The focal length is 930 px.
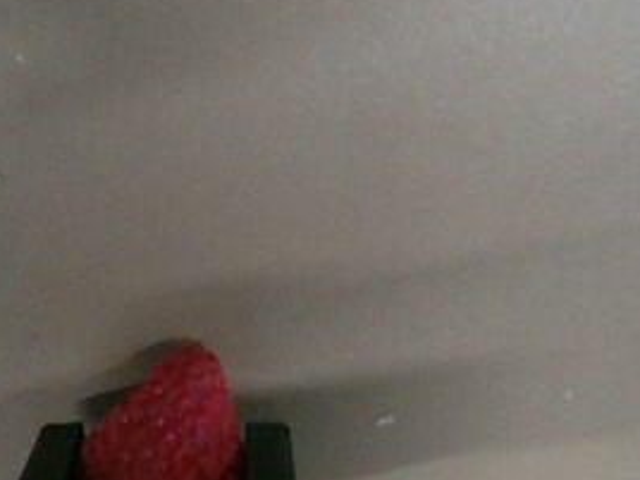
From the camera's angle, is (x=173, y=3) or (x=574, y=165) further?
(x=574, y=165)

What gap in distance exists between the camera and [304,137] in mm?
140

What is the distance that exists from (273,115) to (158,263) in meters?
0.031

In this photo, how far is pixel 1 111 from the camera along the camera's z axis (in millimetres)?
132

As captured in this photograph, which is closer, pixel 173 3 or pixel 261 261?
pixel 173 3

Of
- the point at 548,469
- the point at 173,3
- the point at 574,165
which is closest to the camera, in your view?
the point at 173,3

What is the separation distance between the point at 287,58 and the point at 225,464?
0.208ft

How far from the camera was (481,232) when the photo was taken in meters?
0.152

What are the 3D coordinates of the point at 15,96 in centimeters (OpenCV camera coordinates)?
(-4.5, -2.1, 13.1)

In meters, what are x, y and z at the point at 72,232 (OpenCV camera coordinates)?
(-0.039, -0.001, 0.144)

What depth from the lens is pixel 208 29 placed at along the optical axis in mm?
130

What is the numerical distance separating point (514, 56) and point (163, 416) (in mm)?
77

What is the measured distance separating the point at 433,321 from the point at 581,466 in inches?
1.75

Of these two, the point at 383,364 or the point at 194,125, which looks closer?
the point at 194,125

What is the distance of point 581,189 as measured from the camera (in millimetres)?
150

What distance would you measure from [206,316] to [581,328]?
0.063 metres

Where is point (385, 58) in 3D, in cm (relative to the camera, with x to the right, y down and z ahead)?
(0.9, -2.7, 13.5)

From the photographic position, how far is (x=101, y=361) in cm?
15.6

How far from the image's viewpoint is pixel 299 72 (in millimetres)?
135

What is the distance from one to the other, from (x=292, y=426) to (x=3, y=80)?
7.9 centimetres

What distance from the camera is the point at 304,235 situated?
0.149 meters

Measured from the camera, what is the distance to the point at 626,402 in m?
0.173

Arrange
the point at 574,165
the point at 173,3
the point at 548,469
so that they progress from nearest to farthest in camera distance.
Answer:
the point at 173,3 < the point at 574,165 < the point at 548,469
